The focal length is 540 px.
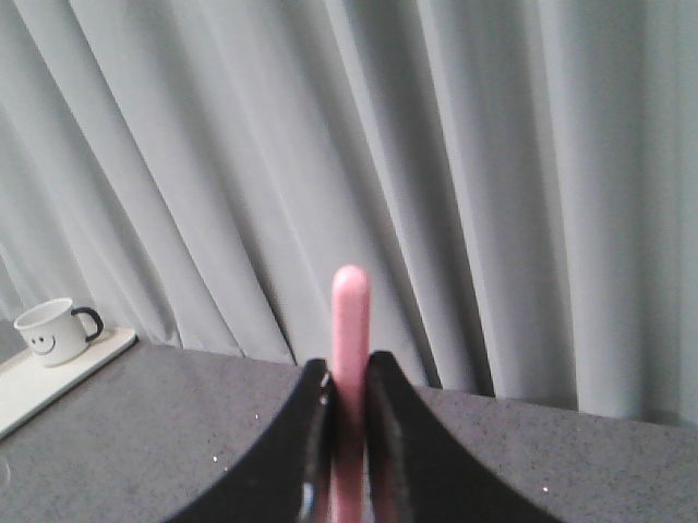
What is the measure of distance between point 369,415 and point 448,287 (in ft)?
1.601

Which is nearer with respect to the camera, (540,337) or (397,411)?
(397,411)

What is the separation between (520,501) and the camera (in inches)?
2.50

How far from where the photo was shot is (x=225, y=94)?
0.592m

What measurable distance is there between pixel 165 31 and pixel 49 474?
21.58 inches

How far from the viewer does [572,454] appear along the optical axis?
19.50 inches

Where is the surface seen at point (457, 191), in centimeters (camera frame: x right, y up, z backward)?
(10.5, 5.4, -50.3)

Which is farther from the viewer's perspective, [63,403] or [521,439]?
[63,403]

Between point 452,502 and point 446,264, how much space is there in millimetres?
515

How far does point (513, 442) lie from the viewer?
52.6 centimetres

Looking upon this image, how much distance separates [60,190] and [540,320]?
675mm

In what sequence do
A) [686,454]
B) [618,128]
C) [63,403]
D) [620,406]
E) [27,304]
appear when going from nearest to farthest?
1. [618,128]
2. [686,454]
3. [620,406]
4. [63,403]
5. [27,304]

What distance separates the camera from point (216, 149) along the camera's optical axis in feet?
2.115

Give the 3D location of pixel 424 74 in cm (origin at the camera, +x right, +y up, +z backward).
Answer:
(7.2, 15.9, -49.2)

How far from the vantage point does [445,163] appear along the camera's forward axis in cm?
52.3

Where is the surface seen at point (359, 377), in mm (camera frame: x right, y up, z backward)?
(3, -25, -104)

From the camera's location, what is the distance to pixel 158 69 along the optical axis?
602 millimetres

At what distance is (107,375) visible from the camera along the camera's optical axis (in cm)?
86.0

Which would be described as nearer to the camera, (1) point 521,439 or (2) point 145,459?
(1) point 521,439

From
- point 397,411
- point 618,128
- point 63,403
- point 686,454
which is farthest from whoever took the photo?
point 63,403

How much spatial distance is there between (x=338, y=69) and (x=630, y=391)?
0.417m

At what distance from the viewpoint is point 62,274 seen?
971mm

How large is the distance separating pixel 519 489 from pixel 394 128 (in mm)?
344
